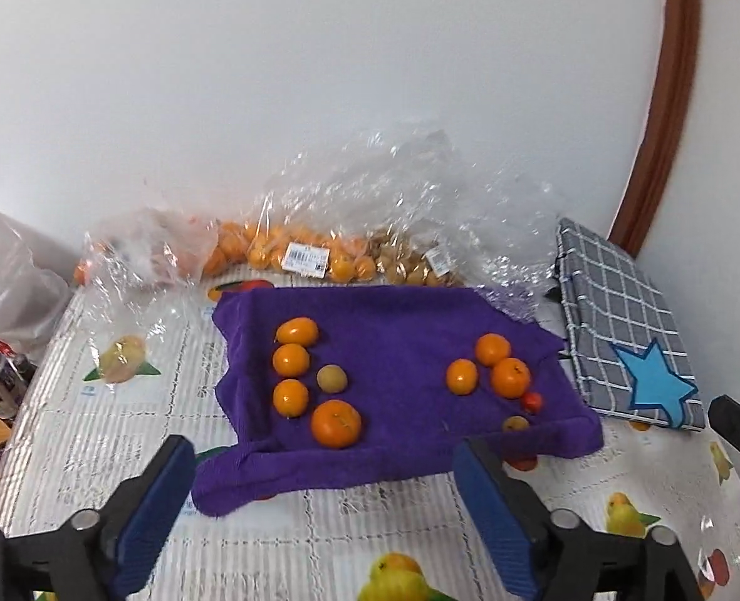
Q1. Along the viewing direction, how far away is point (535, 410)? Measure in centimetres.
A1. About 35.7 cm

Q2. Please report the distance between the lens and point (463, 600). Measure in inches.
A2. About 8.6 in

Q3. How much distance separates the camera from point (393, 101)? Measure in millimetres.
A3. About 498 mm

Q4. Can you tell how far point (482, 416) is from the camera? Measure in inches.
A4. About 14.1 in

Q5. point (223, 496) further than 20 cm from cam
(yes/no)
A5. Yes

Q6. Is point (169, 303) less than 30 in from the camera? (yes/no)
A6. Yes

